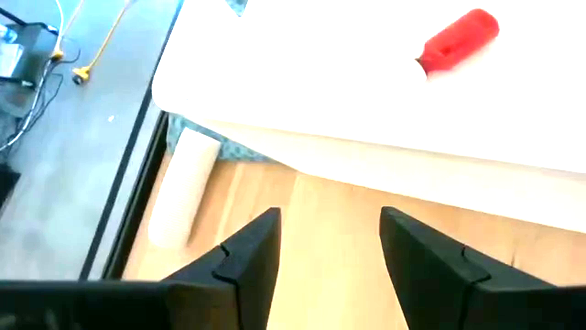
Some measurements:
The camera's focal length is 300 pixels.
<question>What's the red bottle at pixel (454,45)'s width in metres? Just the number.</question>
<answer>0.039</answer>
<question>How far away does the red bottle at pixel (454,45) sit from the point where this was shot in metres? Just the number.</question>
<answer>0.322</answer>
